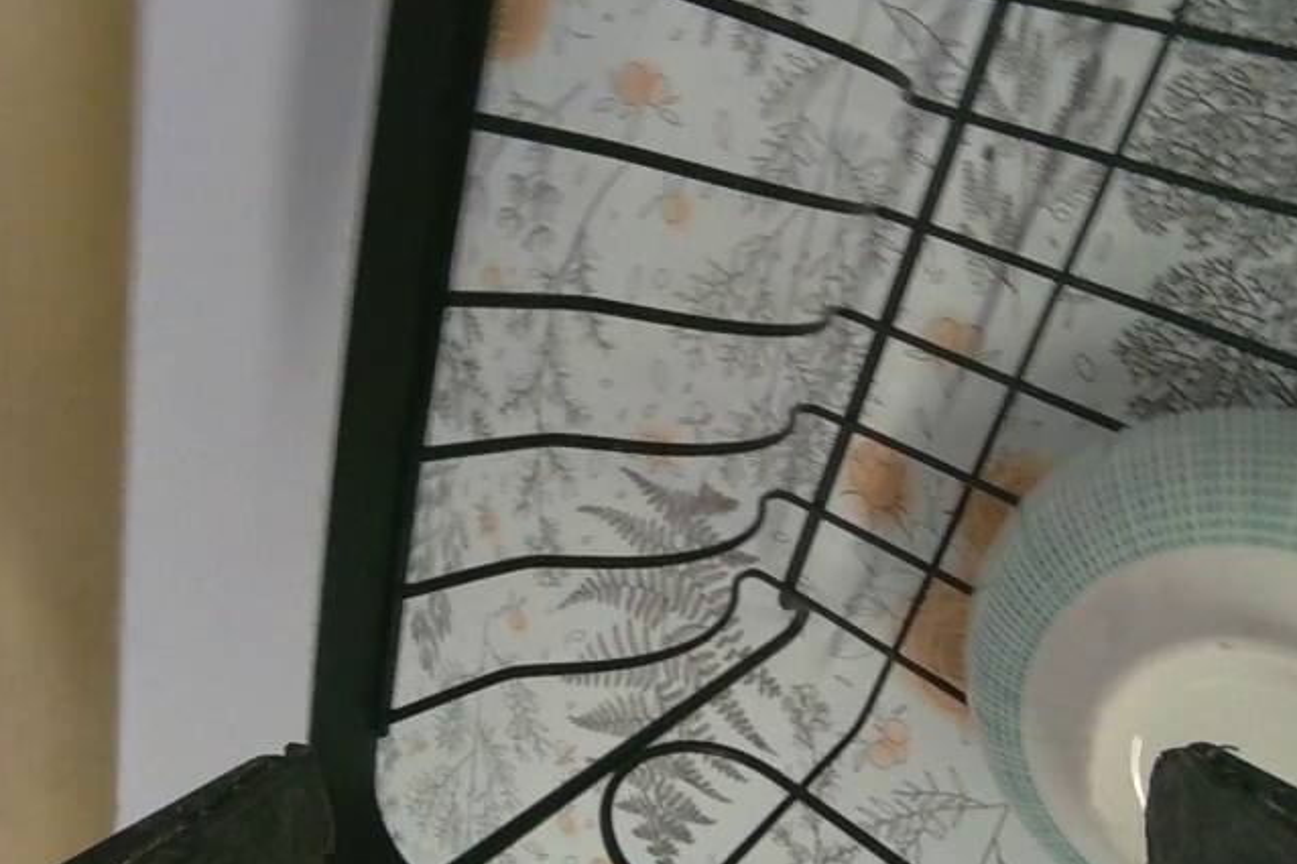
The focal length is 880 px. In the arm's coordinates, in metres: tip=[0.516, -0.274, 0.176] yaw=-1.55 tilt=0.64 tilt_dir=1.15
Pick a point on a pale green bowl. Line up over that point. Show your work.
Pale green bowl: at (1289, 480)
Spot straight below the gripper: (1011, 572)
Gap right in the picture ≈ 0.044 m
Gap up in the picture ≈ 0.021 m
Picture right, in the arm's axes = (cos(yaw), sin(yaw)) = (cos(-1.55), sin(-1.55)) = (0.021, -1.000)
Picture up, in the arm's axes = (-sin(yaw), cos(yaw)) = (1.000, 0.021)
Move = gap right · picture right + gap up · picture up = 0.044 · (0.021, -1.000) + 0.021 · (1.000, 0.021) = (0.022, -0.044) m
Target = tip + move = (0.516, -0.274) + (0.022, -0.044) = (0.538, -0.318) m
Distance to move = √(0.022² + (-0.044)²) = 0.049 m
Lined up to begin with (within 0.02 m)? 0.049 ≥ 0.02, so no
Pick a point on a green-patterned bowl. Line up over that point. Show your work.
Green-patterned bowl: at (1265, 590)
Spot straight below the gripper: (1011, 572)
Gap right in the picture ≈ 0.043 m
Gap up in the picture ≈ 0.005 m (as if seen from straight overhead; perspective puts the point's pixel below the landing spot)
Picture right, in the arm's axes = (cos(yaw), sin(yaw)) = (cos(-1.55), sin(-1.55)) = (0.021, -1.000)
Picture up, in the arm's axes = (-sin(yaw), cos(yaw)) = (1.000, 0.021)
Move = gap right · picture right + gap up · picture up = 0.043 · (0.021, -1.000) + 0.005 · (1.000, 0.021) = (0.006, -0.043) m
Target = tip + move = (0.516, -0.274) + (0.006, -0.043) = (0.522, -0.317) m
Distance to move = √(0.006² + (-0.043)²) = 0.043 m
Lined up to begin with (within 0.02 m)? 0.043 ≥ 0.02, so no
